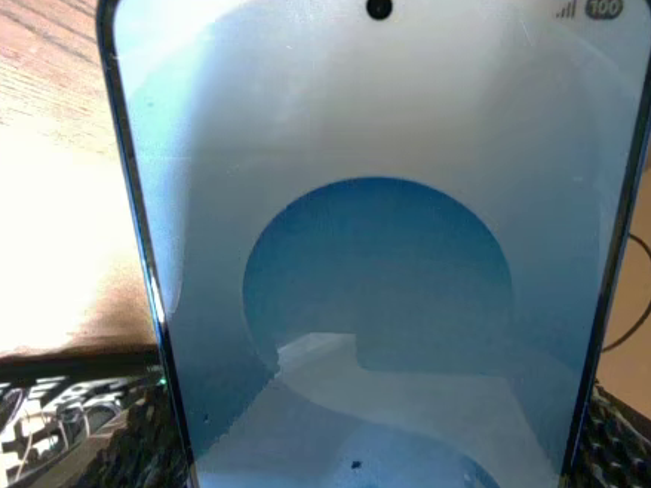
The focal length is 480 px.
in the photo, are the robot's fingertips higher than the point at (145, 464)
Yes.
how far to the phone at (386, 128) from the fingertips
5.7 centimeters.
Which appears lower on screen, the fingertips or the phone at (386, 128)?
The fingertips.
